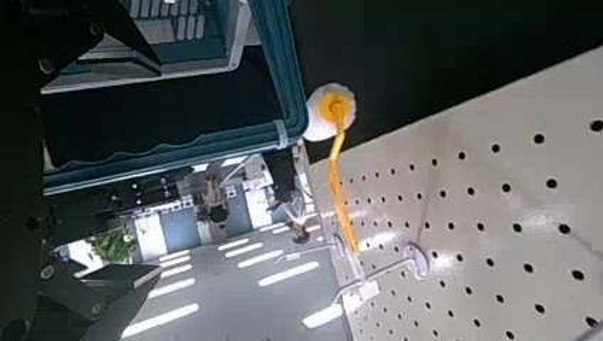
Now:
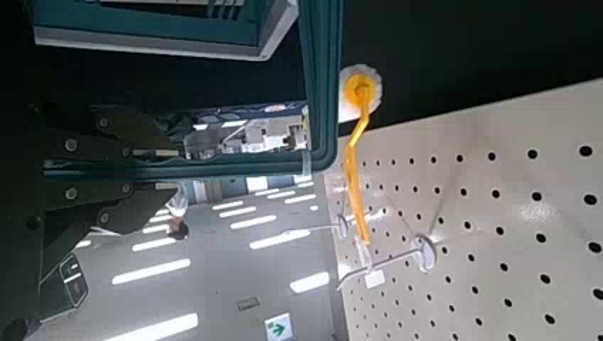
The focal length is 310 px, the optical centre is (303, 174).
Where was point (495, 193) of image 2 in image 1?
[470, 191]
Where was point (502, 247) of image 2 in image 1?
[485, 243]
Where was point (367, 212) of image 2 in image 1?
[360, 227]
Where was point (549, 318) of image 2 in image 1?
[539, 308]
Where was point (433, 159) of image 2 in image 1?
[411, 167]
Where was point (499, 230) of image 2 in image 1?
[480, 227]
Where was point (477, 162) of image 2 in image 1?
[450, 163]
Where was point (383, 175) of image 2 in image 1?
[369, 189]
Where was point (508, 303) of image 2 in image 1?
[500, 299]
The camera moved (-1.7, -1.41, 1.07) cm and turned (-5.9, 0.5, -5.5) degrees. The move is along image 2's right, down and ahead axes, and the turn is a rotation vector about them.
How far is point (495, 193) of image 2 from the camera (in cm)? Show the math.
Match in image 1: (470, 191)
Lens distortion: small
With the camera's turn undone = (470, 191) rotated by (5.9, -0.5, 5.5) degrees = (465, 175)
Shift in x = 465 - 495 = -30 px
Pixels from centre = 465 - 303 = 162 px
Depth = (focal length * move right - pixels from centre * move ahead) / shift = (310 * (-1.7) - 162 * 1.07) / (-30) = (-527 - 173.34) / (-30) = -700.34 / (-30) = 23.3 cm
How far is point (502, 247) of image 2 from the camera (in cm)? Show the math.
Match in image 1: (485, 243)
Lens distortion: small
With the camera's turn undone = (485, 243) rotated by (5.9, -0.5, 5.5) degrees = (472, 226)
Shift in x = 472 - 502 = -30 px
Pixels from centre = 472 - 303 = 169 px
Depth = (focal length * move right - pixels from centre * move ahead) / shift = (310 * (-1.7) - 169 * 1.07) / (-30) = (-527 - 180.83) / (-30) = -707.83 / (-30) = 23.6 cm
